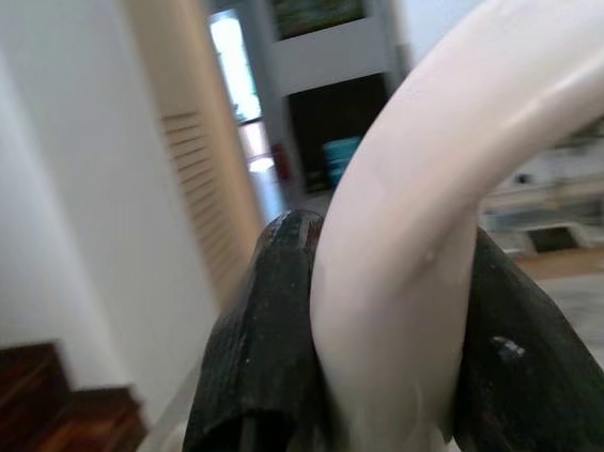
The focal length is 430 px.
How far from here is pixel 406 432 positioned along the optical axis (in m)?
0.063

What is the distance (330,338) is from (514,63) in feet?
0.160

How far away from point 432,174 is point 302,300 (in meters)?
0.029

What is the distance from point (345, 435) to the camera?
0.206 feet

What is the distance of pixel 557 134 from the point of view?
6.2cm

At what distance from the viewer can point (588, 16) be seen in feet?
0.193

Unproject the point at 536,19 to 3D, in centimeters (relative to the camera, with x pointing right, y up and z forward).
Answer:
(3.6, 3.1, 6.3)

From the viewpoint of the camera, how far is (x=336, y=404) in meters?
0.061

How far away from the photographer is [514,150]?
0.208 ft

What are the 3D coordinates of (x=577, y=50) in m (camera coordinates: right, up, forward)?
(0.039, 0.025, 0.058)

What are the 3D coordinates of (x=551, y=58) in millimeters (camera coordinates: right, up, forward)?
(36, 24, 60)

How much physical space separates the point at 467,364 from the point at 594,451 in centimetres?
2.4

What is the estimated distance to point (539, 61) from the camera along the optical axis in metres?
0.061

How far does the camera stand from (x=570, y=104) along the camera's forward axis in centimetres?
5.9

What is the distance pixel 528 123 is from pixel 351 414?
4.9 centimetres

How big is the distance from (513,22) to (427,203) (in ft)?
0.103

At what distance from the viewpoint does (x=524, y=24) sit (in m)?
0.064
